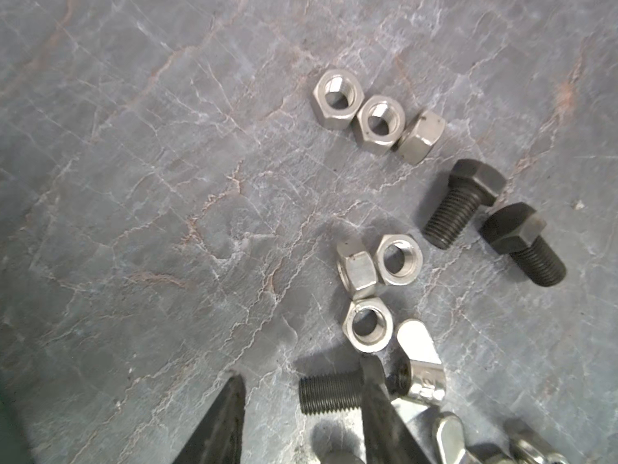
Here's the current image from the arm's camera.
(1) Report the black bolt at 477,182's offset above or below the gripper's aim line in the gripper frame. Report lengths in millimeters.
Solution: 52 mm up
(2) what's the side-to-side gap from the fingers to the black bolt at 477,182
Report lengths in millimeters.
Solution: 81 mm to the right
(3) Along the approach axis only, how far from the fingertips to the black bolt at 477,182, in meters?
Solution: 0.059 m
